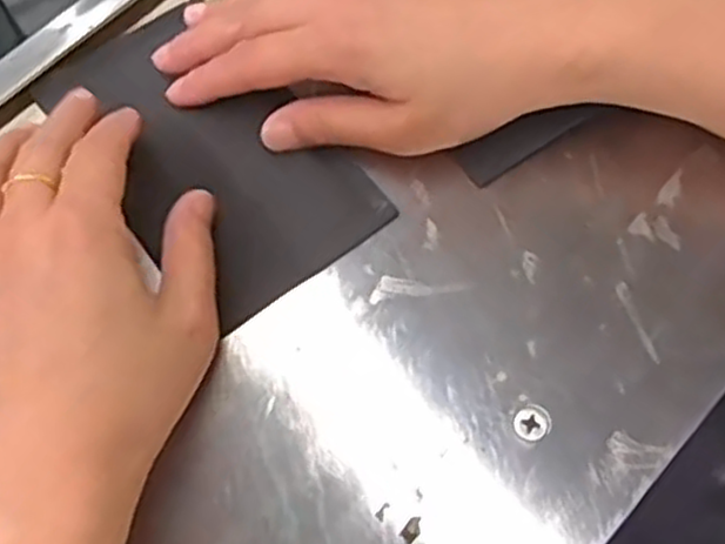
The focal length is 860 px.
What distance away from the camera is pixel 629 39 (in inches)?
11.48

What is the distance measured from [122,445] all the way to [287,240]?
0.105 meters

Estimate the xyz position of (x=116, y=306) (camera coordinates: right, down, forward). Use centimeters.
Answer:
(-7.4, 1.0, 26.4)

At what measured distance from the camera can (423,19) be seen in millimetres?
297

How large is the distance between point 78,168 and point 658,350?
209 mm

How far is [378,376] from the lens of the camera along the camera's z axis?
30.5 cm

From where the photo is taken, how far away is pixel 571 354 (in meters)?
0.304

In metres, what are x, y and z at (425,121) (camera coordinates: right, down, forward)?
(0.023, -0.055, 0.308)

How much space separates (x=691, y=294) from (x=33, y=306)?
0.224 metres

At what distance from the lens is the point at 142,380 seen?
0.262 meters

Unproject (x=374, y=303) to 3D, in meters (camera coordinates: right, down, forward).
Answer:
(0.005, 0.011, 0.316)

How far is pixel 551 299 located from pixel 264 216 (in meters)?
0.112

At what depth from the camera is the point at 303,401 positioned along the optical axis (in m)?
0.303

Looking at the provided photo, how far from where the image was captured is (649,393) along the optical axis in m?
0.296

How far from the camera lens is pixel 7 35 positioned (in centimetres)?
127.0

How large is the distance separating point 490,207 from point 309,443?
112mm

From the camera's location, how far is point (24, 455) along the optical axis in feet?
0.802

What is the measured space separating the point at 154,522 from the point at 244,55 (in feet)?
0.561
